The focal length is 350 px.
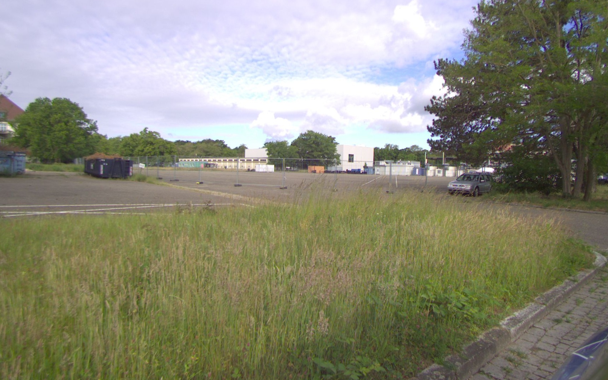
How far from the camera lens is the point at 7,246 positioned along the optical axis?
13.2 ft

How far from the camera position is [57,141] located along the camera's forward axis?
6178 centimetres

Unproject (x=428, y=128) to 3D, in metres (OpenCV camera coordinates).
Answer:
(10.28, -4.93, 29.06)

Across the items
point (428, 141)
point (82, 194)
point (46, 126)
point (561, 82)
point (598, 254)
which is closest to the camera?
point (598, 254)

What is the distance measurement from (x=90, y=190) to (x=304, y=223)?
13.2 metres

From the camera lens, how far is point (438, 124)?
26.8 m

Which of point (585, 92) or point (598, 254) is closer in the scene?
point (598, 254)

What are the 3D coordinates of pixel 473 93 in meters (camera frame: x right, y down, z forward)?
(10.65, -5.85, 22.05)

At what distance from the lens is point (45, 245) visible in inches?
178

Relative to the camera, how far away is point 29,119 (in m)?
72.9

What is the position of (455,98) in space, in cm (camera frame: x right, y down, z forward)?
(980, -569, 2267)

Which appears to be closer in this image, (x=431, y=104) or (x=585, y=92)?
(x=585, y=92)

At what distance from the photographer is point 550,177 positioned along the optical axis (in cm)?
1958

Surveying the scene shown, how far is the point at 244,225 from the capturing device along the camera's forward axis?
5.81 m

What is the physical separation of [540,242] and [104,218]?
7460 millimetres

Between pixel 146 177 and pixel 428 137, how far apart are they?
23112 mm

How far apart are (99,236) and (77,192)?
1075 cm

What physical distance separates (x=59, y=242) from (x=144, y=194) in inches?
435

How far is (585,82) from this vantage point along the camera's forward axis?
45.5 feet

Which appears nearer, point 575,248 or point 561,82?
point 575,248

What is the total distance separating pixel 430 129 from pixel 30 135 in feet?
221

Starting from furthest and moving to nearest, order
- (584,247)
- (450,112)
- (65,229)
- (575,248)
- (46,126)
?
1. (46,126)
2. (450,112)
3. (584,247)
4. (575,248)
5. (65,229)

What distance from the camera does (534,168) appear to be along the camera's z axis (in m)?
18.3
